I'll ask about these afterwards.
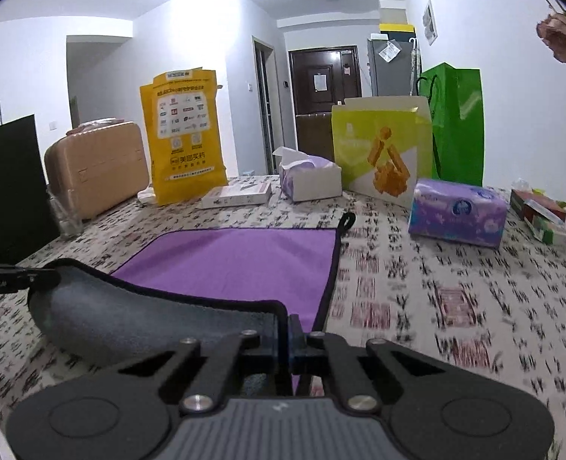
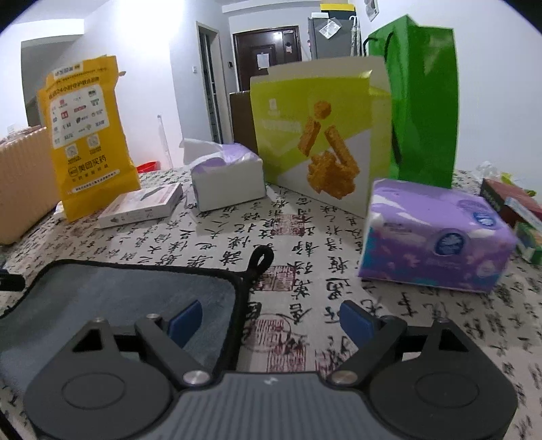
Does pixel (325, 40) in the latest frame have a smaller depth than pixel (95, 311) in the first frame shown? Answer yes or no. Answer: no
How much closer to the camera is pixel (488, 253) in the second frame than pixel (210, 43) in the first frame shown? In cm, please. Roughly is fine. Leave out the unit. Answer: 234
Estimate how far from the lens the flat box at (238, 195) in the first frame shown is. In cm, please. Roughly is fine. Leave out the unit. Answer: 54
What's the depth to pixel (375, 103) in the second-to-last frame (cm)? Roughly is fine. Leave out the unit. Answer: 46
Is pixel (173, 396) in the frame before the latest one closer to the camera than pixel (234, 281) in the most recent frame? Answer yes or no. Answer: yes
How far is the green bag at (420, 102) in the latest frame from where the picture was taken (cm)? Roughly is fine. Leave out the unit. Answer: 25
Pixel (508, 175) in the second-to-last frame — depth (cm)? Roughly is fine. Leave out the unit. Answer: 81
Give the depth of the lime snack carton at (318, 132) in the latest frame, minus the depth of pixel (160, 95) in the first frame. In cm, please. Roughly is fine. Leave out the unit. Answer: -24
